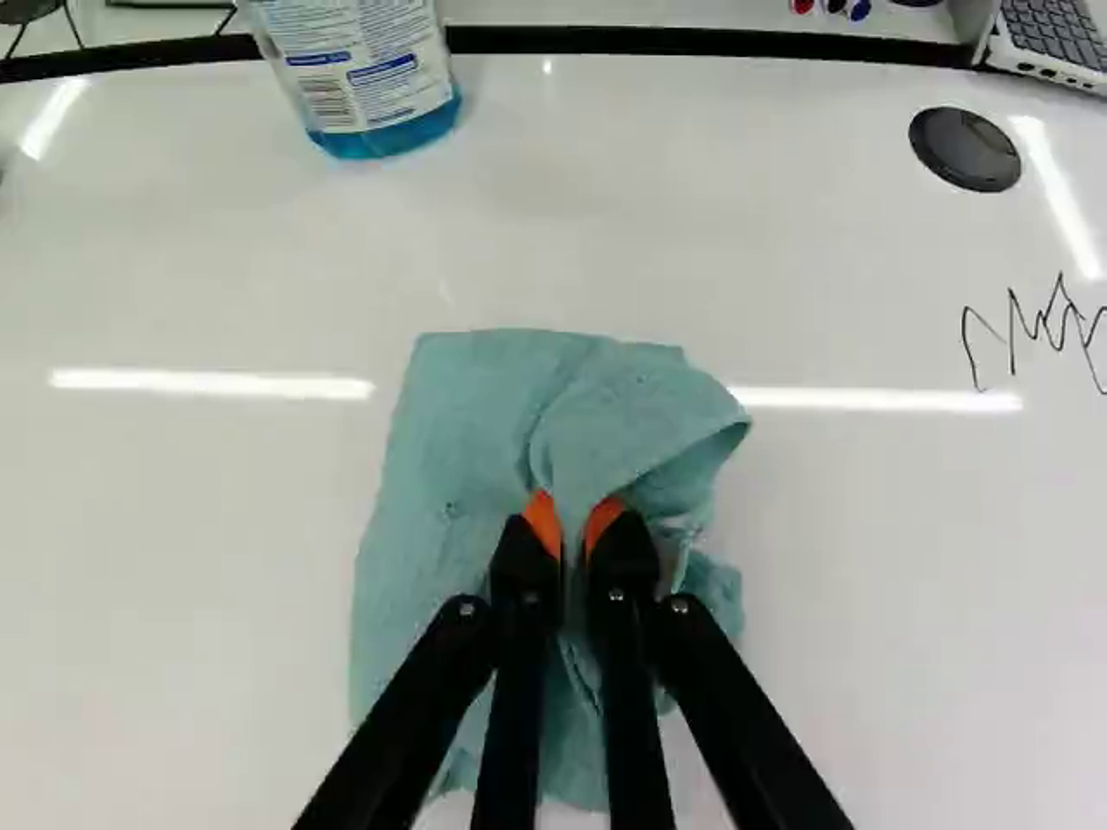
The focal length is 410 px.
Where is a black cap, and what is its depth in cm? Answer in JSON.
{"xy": [966, 153], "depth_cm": 30.8}
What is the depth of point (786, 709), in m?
0.193
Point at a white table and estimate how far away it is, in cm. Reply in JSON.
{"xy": [208, 552], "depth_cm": 21.2}
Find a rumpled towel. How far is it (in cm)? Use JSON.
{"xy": [440, 502], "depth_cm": 17.9}
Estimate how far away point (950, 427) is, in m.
0.241
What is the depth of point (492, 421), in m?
0.187
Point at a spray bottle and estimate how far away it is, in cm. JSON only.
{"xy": [372, 70], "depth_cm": 24.6}
